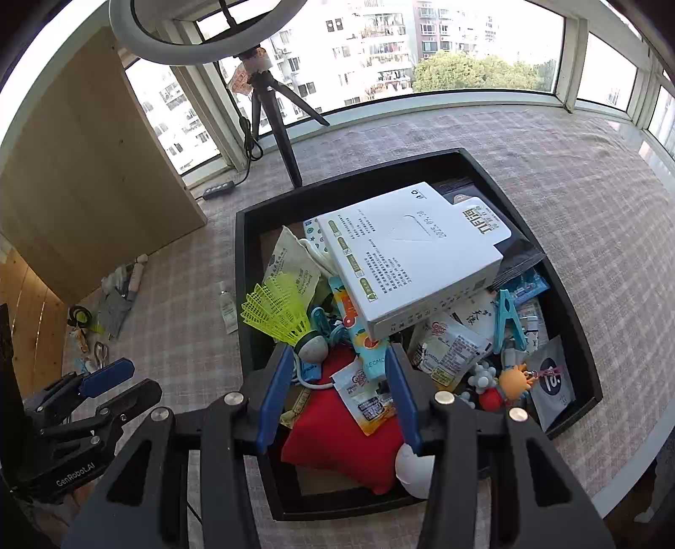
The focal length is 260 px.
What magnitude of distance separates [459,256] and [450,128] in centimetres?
35.5

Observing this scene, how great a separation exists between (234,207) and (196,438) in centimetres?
38.8

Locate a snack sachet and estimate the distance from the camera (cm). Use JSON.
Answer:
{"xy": [365, 399], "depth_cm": 18.5}

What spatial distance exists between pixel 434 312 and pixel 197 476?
32.2 centimetres

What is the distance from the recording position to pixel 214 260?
1.136 ft

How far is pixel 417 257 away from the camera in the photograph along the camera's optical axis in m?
0.185

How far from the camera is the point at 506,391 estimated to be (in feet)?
0.513

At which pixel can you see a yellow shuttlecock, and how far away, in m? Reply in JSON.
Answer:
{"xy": [280, 315], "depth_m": 0.216}

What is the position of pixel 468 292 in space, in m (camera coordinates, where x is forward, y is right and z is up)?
(0.185, 0.100, -0.009)

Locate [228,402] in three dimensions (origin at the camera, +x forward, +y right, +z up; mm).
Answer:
(73, -36, -39)

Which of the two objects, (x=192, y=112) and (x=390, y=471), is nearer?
(x=390, y=471)

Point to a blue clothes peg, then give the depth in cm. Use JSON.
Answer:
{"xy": [508, 317], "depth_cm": 17.6}

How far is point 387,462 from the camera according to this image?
0.163m

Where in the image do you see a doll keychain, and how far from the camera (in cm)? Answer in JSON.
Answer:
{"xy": [512, 382], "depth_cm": 15.6}

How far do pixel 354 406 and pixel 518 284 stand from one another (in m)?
0.186

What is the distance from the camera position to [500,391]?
159 mm

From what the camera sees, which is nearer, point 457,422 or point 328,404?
point 457,422

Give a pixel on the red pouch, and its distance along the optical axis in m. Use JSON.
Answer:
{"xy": [333, 435], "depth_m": 0.172}

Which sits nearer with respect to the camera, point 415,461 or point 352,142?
point 415,461

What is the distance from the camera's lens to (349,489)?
18.6 cm

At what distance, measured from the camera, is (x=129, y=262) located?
1.275 ft

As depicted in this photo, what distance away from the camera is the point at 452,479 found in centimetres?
4.3

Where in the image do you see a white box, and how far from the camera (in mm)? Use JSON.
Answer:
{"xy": [405, 258], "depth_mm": 187}
